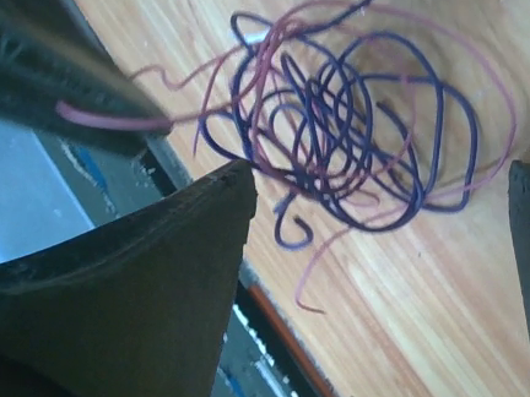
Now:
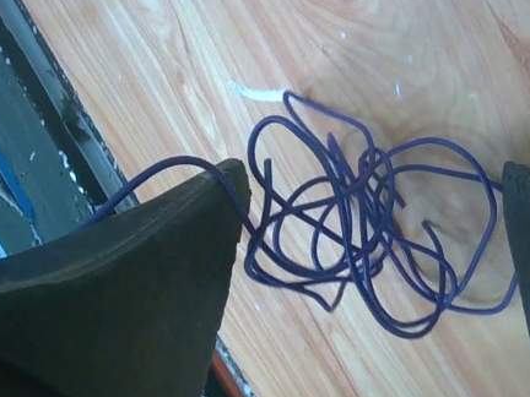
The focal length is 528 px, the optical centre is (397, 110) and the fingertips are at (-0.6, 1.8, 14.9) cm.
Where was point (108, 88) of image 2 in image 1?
[140, 57]
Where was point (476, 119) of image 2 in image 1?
[432, 22]
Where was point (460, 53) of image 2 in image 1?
out of view
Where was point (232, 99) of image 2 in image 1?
[232, 47]
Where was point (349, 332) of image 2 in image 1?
[361, 261]
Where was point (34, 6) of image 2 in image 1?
out of view
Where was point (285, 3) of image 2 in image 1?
out of view
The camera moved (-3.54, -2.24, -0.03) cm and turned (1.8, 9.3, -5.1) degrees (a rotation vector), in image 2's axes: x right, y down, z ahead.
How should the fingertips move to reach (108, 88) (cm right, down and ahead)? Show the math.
Same point in image 1: (140, 57)
Lens distortion: small
Without the rotation = (140, 57) rotated by (-1.8, -9.3, 5.1) degrees = (31, 40)
Disparity in x = 31 - 108 = -77 px
Pixels from centre = 31 - 397 = -366 px
Depth = (focal length · move right - pixels from centre · move ahead) / disparity = (528 · (-3.54) - (-366) · (-0.03)) / (-77) = (-1869.12 - 10.98) / (-77) = -1880.1 / (-77) = 24.4 cm
Right of the camera = (x - centre x) · depth / focal length = (108 - 397) · 24.4 / 528 = -13.4 cm
Down from the camera = (y - centre y) · depth / focal length = (88 - 110) · 24.4 / 528 = -1.0 cm
From the fingertips = (right, down, depth) - fingertips = (-13.4, -1.0, 24.4) - (-0.6, 1.8, 14.9) = (-12.8, -2.8, 9.5) cm
Would closing now pinch that exact spot? no
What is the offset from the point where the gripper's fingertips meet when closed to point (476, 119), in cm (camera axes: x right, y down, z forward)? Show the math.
Same point in image 1: (432, 22)
Lens distortion: small
Without the rotation = (432, 22) rotated by (-1.8, -9.3, 5.1) degrees = (353, 39)
Disparity in x = 353 - 476 = -123 px
Pixels from centre = 353 - 397 = -44 px
Depth = (focal length · move right - pixels from centre · move ahead) / disparity = (528 · (-3.54) - (-44) · (-0.03)) / (-123) = (-1869.12 - 1.32) / (-123) = -1870.44 / (-123) = 15.2 cm
Right of the camera = (x - centre x) · depth / focal length = (476 - 397) · 15.2 / 528 = 2.3 cm
Down from the camera = (y - centre y) · depth / focal length = (119 - 110) · 15.2 / 528 = 0.3 cm
From the fingertips = (right, down, depth) - fingertips = (2.3, 0.3, 15.2) - (-0.6, 1.8, 14.9) = (2.9, -1.5, 0.3) cm
Would closing now pinch that exact spot? maybe
